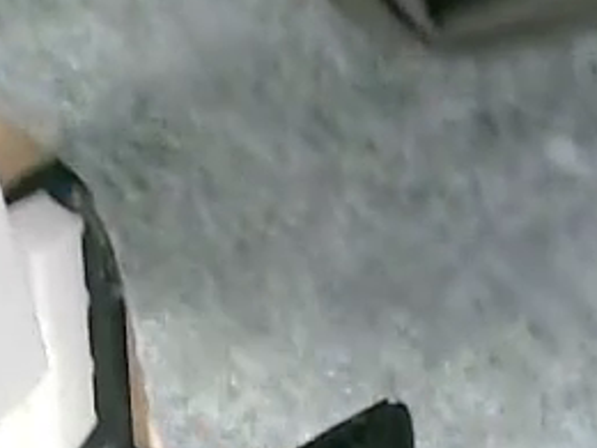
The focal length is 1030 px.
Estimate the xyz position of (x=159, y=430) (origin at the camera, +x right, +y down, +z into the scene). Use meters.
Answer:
(-0.029, 0.044, 0.227)

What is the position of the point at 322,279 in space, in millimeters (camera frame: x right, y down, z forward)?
(5, 11, 200)

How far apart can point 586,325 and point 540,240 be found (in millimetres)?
19

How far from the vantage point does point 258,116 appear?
18.9 centimetres

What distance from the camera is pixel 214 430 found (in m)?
0.223

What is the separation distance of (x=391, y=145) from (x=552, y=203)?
0.030 metres

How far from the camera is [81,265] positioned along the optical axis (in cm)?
21.2

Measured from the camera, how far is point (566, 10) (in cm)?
16.4

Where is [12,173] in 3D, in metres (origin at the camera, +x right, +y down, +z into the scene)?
(-0.054, -0.010, 0.213)

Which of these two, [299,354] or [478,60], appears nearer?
[478,60]

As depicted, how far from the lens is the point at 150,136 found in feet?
0.645

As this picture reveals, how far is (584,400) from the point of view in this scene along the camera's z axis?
0.636 feet

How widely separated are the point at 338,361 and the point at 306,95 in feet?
0.181

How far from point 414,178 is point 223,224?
39 mm

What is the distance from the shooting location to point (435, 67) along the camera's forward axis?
175 mm

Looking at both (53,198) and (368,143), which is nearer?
(368,143)

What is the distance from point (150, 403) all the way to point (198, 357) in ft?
0.056

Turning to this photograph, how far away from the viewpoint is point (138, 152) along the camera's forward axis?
19.9 cm

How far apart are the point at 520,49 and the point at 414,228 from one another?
0.039 metres

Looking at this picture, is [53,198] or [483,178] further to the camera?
[53,198]

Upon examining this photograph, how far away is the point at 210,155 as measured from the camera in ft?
0.640
